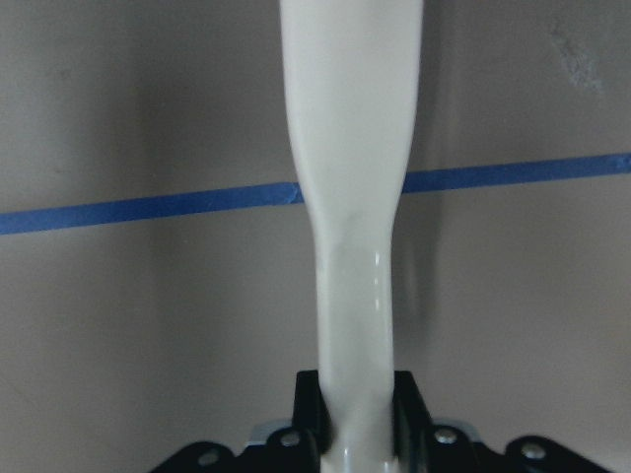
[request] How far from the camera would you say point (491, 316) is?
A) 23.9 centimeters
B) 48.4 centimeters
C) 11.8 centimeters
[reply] A
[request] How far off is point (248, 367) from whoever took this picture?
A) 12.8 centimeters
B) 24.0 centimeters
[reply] B
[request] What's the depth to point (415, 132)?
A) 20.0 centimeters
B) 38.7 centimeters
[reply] A
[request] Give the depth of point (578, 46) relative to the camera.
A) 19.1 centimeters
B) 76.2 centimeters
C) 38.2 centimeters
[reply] A
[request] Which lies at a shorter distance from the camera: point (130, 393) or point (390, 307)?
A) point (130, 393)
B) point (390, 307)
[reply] B
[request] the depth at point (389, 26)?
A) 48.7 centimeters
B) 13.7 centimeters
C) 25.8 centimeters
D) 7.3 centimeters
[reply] B
